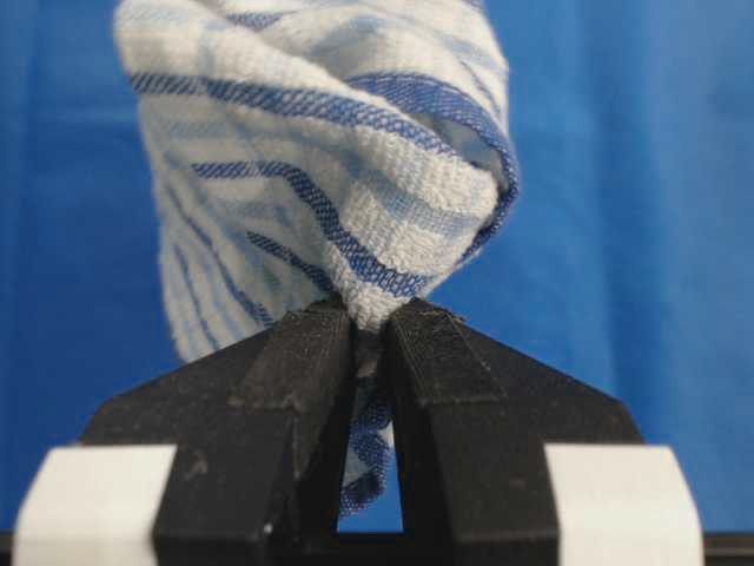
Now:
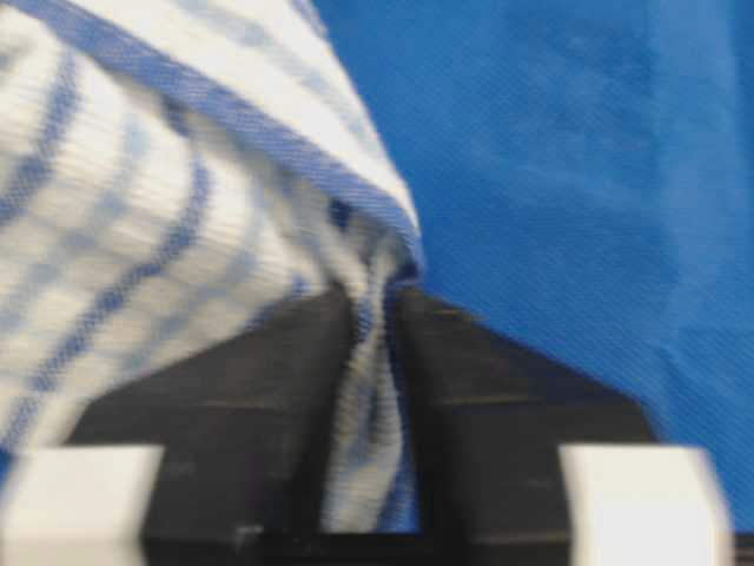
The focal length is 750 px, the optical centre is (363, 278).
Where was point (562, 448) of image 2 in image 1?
on the gripper
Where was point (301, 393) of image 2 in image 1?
on the gripper
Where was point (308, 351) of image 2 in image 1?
on the gripper
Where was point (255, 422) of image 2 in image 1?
on the gripper
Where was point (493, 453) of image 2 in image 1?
on the gripper
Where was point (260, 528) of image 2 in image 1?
on the gripper
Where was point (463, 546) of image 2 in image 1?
on the gripper
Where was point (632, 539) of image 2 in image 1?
on the gripper
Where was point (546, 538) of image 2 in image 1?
on the gripper
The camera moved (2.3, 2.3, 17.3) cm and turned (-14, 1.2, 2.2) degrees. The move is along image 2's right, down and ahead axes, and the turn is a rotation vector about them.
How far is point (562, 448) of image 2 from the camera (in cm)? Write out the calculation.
Same point in image 1: it moves with the camera, so can't triangulate
Depth by eye ≈ 8.8 cm
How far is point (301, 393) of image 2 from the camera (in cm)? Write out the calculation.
Same point in image 1: it moves with the camera, so can't triangulate
Depth by eye ≈ 10.6 cm
